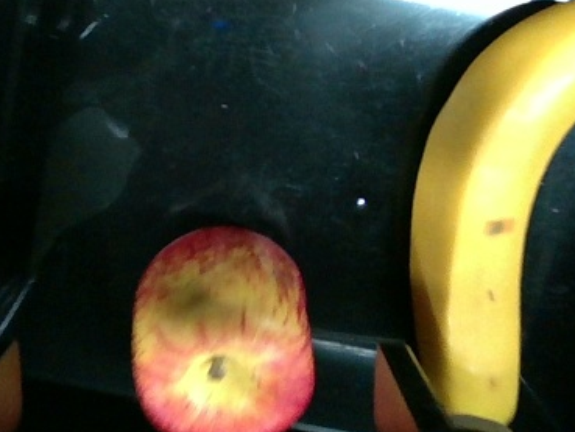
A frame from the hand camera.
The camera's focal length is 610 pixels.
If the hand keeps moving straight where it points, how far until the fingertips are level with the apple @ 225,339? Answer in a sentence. The approach depth from the fingertips to the apple @ 225,339 is about 28 mm.
